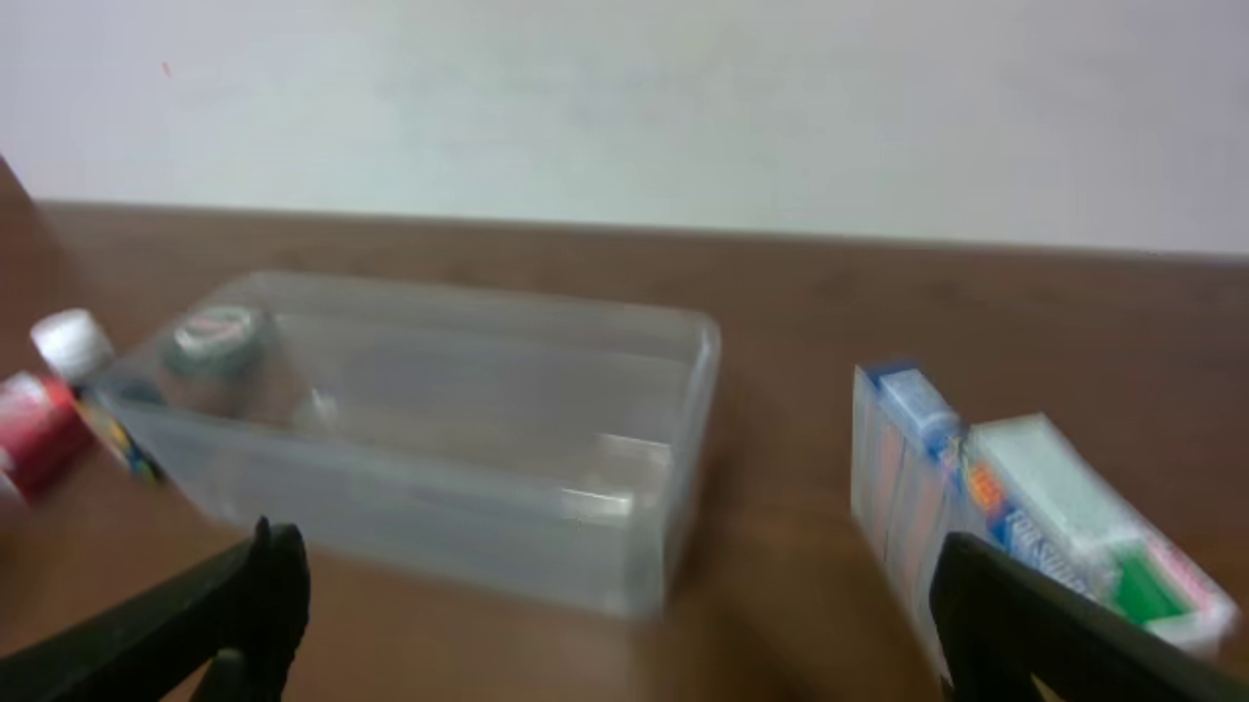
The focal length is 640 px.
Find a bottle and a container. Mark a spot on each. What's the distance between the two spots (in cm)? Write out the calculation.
Bottle: at (67, 334), depth ≈ 35.8 cm
Container: at (457, 426), depth ≈ 42.9 cm
Offset across the image ≈ 21.5 cm
Depth offset = 42.9 - 35.8 = 7.1 cm
Straight-line distance = √(offset across the image² + depth offset²) = √(21.5² + 7.1²) = 22.6 cm
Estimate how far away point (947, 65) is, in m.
0.475
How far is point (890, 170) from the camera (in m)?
0.535
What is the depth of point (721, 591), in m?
0.321
